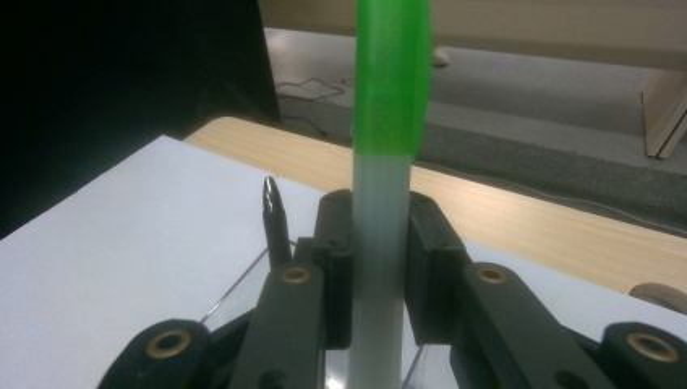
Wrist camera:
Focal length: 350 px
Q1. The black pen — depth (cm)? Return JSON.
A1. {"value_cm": 17}

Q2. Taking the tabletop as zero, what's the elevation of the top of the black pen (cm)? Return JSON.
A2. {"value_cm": 13}

